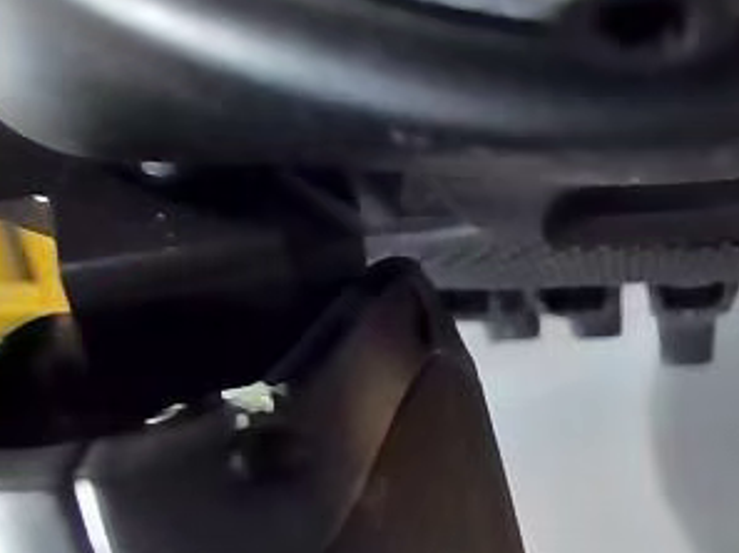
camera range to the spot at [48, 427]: 8.0cm
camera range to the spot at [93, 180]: 8.1cm
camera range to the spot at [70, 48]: 6.7cm
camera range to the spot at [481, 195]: 7.1cm
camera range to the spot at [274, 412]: 6.1cm
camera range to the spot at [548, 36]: 5.9cm
